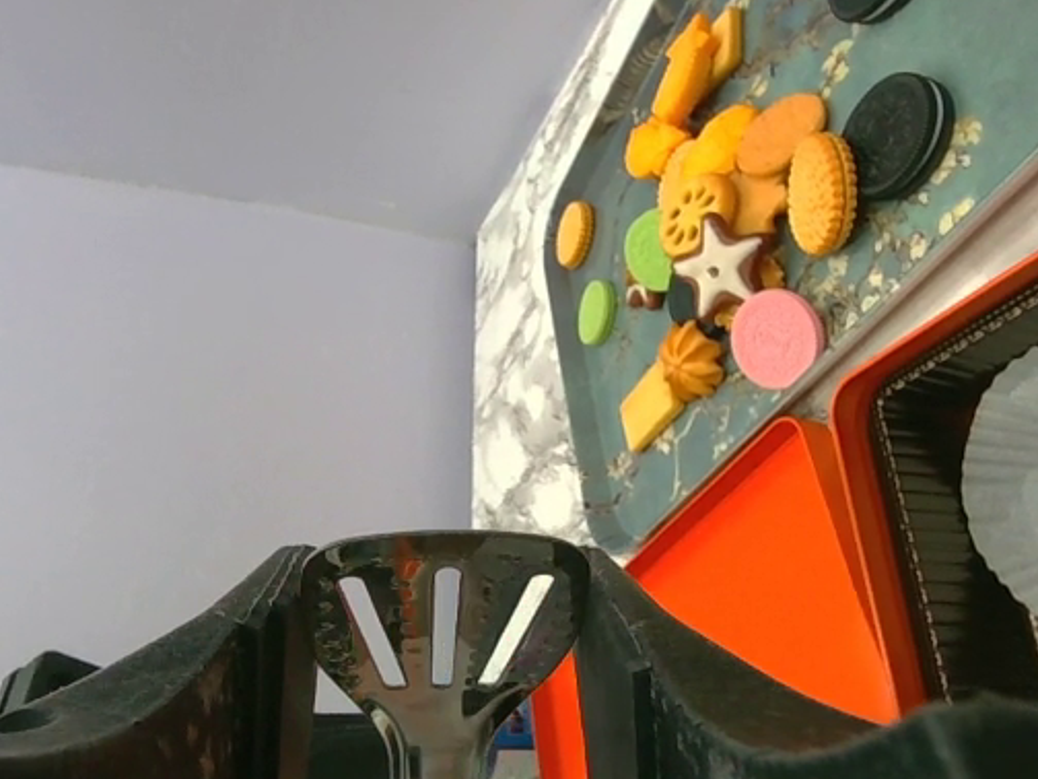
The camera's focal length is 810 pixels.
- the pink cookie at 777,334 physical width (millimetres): 41
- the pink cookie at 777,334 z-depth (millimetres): 353
